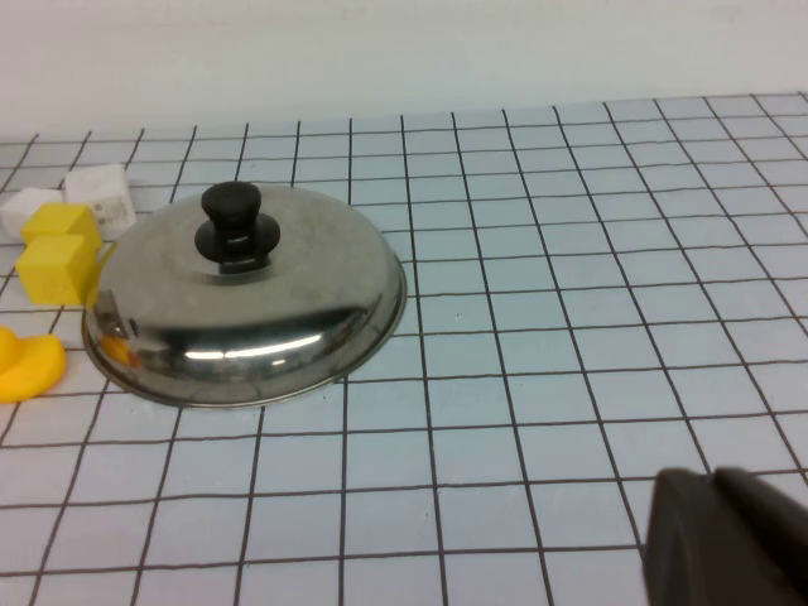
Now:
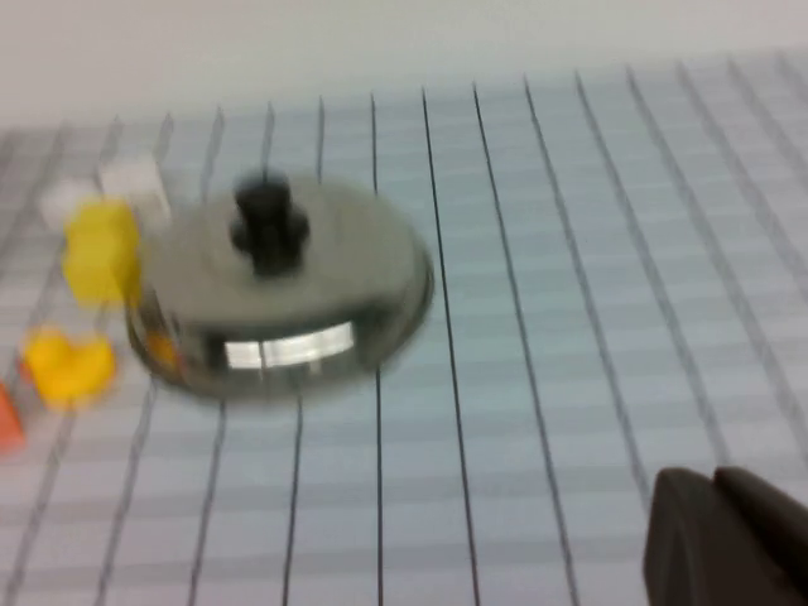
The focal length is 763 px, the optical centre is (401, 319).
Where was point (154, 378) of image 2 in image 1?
[108, 379]
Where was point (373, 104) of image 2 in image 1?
[350, 128]
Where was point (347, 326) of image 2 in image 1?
[316, 334]
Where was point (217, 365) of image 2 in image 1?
[176, 369]
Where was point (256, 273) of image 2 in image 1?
[223, 273]
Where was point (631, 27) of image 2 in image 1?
[608, 67]
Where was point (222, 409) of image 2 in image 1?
[178, 413]
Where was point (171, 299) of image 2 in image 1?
[130, 297]
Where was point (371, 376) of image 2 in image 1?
[339, 385]
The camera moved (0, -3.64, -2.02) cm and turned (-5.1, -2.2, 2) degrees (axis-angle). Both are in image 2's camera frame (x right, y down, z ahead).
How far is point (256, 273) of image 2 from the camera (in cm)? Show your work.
Same point in image 1: (223, 273)
Lens distortion: small
Without the rotation = (223, 273) rotated by (5.1, 2.2, -2) degrees = (250, 211)
Parallax in y = 211 - 273 = -62 px
Pixels from centre = 211 - 319 = -108 px
Depth = (focal length * move down - pixels from centre * move ahead) / parallax = (763 * (-3.64) - (-108) * (-2.02)) / (-62) = (-2777.32 - 218.16) / (-62) = -2995.48 / (-62) = 48.3 cm
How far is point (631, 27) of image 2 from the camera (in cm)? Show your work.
Same point in image 1: (608, 67)
Lens distortion: small
Without the rotation = (608, 67) rotated by (5.1, 2.2, -2) degrees = (637, -22)
Parallax in y = -22 - 27 = -49 px
Pixels from centre = -22 - 319 = -341 px
Depth = (focal length * move down - pixels from centre * move ahead) / parallax = (763 * (-3.64) - (-341) * (-2.02)) / (-49) = (-2777.32 - 688.82) / (-49) = -3466.14 / (-49) = 70.7 cm
